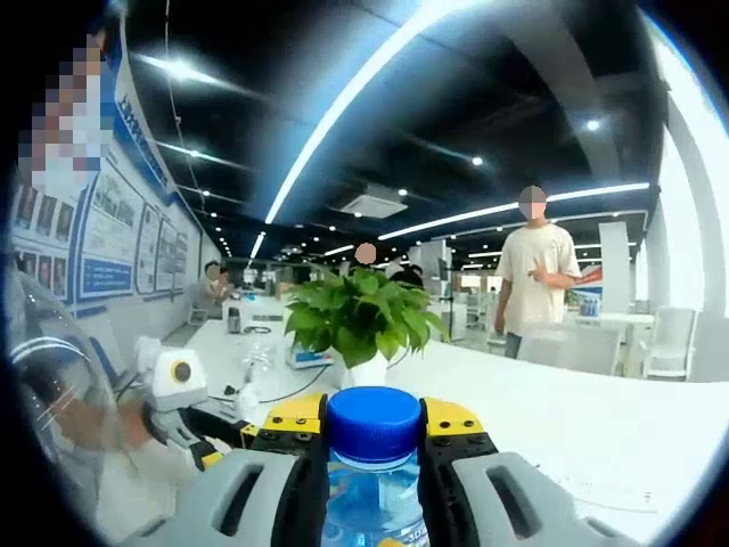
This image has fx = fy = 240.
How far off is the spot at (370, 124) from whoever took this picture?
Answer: Along the camera's viewing axis, the spot at (370, 124) is 7.8 ft out.
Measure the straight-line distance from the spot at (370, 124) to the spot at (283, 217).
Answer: The actual distance between the spot at (370, 124) and the spot at (283, 217) is close to 10.6 ft.
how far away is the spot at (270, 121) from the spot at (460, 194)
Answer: The real-world distance between the spot at (460, 194) and the spot at (270, 121) is approximately 10.0 ft.
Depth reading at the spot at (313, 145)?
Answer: The range from the camera to the spot at (313, 145) is 7.8 ft.
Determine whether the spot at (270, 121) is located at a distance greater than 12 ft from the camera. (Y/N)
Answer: N
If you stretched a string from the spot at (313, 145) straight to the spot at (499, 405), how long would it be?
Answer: Measured point to point, the spot at (313, 145) and the spot at (499, 405) are 9.3 ft apart.
